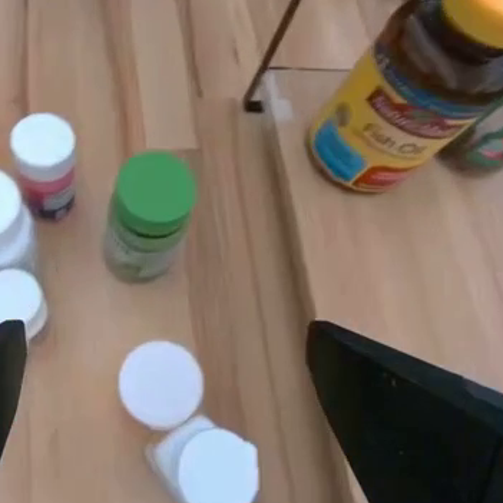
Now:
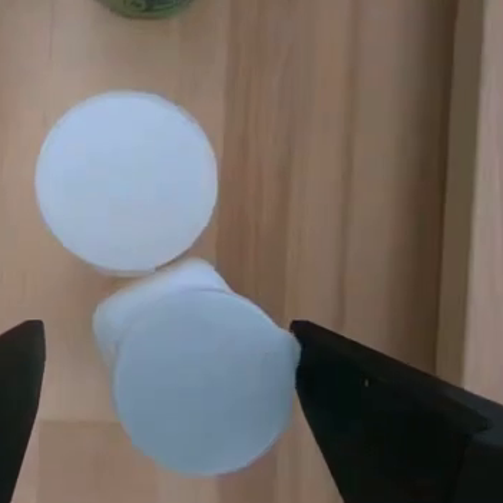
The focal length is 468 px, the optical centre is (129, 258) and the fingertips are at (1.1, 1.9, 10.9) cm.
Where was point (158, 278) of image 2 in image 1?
[181, 427]
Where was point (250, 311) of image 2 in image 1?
[231, 437]
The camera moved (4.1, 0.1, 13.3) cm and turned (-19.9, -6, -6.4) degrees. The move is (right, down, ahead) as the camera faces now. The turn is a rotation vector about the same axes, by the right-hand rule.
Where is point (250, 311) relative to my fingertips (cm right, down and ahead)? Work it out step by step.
In image 1: (231, 437)
Lens distortion: small
Corrected for the turn = (231, 437) rotated by (19.9, 6, 6.4) degrees = (264, 281)
Parallax in y = 281 - 311 = -30 px
Pixels from centre = 281 - 258 = 23 px
Depth = (focal length * move down - pixels from centre * move ahead) / parallax = (468 * 0.1 - 23 * 13.3) / (-30) = (46.8 - 305.9) / (-30) = -259.1 / (-30) = 8.6 cm
Right of the camera = (x - centre x) * depth / focal length = (250 - 129) * 8.6 / 468 = 2.2 cm
Down from the camera = (y - centre y) * depth / focal length = (311 - 258) * 8.6 / 468 = 1.0 cm
From the fingertips = (right, down, depth) - fingertips = (2.2, 1.0, 8.6) - (1.1, 1.9, 10.9) = (1.1, -0.9, -2.3) cm
Is that point where the fingertips would close? maybe
